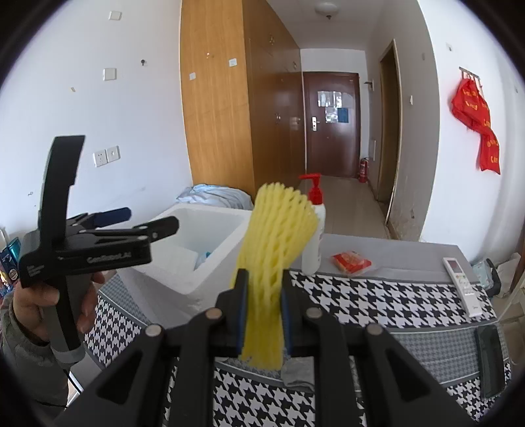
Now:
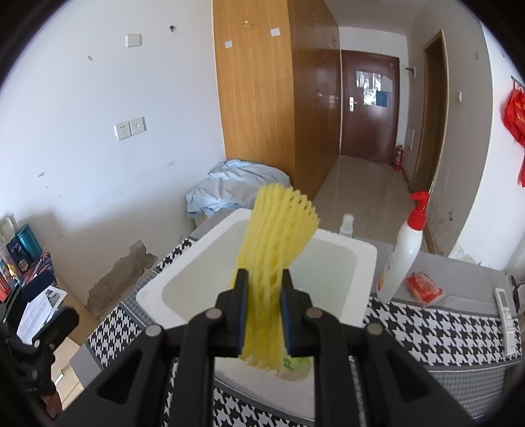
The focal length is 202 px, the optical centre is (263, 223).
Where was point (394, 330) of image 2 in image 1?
[319, 296]
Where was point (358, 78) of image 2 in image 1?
[320, 98]
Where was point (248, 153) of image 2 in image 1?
[212, 177]
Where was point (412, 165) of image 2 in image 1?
[376, 174]
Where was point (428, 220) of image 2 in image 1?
[393, 223]
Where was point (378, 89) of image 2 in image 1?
[339, 106]
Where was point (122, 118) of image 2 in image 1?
[100, 147]
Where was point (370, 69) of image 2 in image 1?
[331, 88]
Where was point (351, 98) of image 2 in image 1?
[314, 117]
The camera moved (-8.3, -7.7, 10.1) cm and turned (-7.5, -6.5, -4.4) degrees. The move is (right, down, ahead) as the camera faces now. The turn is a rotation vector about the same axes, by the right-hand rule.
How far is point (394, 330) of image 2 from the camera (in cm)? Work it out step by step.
In image 1: (319, 296)
Lens distortion: too large to triangulate
Depth by eye ≈ 24.3 cm
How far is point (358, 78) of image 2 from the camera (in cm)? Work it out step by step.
In image 1: (320, 98)
Lens distortion: too large to triangulate
Depth by eye ≈ 247.4 cm
